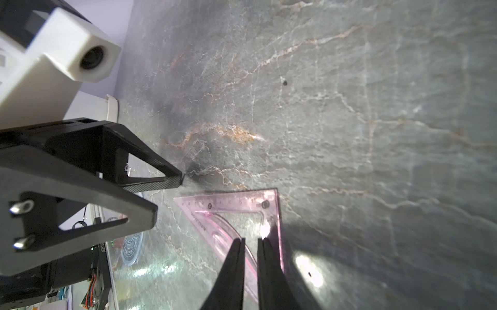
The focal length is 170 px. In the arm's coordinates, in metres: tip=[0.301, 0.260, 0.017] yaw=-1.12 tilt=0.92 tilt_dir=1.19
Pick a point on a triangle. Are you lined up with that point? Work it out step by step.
Triangle: at (242, 203)
Going straight down, the gripper lands at: (264, 244)
Offset right in the image: about -0.019 m
Offset up in the image: about 0.020 m
Image right, in the arm's axes = (cos(yaw), sin(yaw)) = (cos(-1.12), sin(-1.12)) = (0.436, -0.900)
Image up, in the arm's axes = (-sin(yaw), cos(yaw)) = (0.900, 0.436)
Move = offset right * image right + offset up * image up = -0.019 * (0.436, -0.900) + 0.020 * (0.900, 0.436) = (0.010, 0.026) m
Target = tip + move = (0.301, 0.260) + (0.010, 0.026) = (0.311, 0.286) m
Distance to move = sqrt(0.010^2 + 0.026^2) = 0.028 m
Lined up (within 0.02 m)? 0.028 >= 0.02, so no
